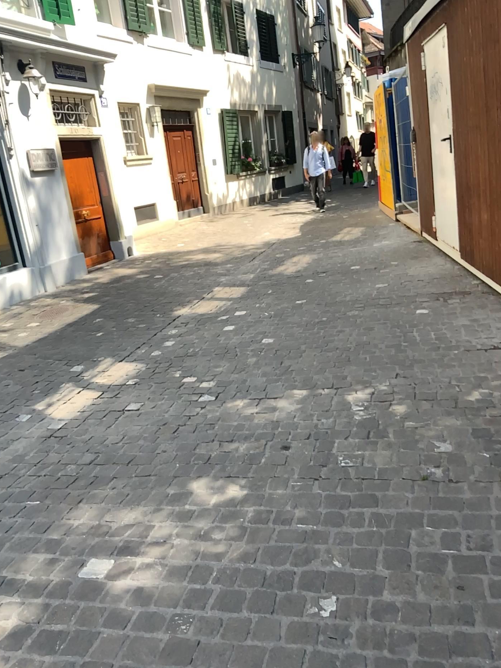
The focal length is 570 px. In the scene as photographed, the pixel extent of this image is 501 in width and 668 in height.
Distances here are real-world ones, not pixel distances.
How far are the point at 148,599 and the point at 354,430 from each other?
1288 mm

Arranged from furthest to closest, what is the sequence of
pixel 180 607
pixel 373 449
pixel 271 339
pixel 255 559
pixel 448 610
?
pixel 271 339, pixel 373 449, pixel 255 559, pixel 180 607, pixel 448 610

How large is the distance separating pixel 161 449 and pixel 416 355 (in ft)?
5.57

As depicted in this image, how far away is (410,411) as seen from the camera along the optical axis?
2884mm

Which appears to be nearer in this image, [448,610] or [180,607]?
[448,610]

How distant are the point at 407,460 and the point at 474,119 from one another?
2.92m

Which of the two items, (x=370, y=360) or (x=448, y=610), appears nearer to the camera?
(x=448, y=610)

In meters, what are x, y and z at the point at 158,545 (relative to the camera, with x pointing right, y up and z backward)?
(-0.35, -0.80, -2.17)

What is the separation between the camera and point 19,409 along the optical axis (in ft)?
12.3

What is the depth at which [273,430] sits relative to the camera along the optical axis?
294 cm

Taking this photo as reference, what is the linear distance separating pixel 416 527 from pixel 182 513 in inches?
36.2

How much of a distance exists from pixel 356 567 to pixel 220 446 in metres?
1.12

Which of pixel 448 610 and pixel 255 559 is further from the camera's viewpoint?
pixel 255 559

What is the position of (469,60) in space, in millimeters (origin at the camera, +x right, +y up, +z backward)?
(1601, 1996, -4175)

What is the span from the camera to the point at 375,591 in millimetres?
1775

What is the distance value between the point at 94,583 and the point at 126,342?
3.04m

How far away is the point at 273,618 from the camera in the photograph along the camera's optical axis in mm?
1740

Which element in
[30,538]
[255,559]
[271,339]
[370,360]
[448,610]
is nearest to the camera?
[448,610]

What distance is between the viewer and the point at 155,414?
3.39m

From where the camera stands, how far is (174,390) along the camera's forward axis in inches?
146

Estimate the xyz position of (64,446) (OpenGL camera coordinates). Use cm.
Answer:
(-101, -62, -315)

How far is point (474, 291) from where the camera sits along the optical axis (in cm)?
480

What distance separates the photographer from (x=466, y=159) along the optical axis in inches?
180
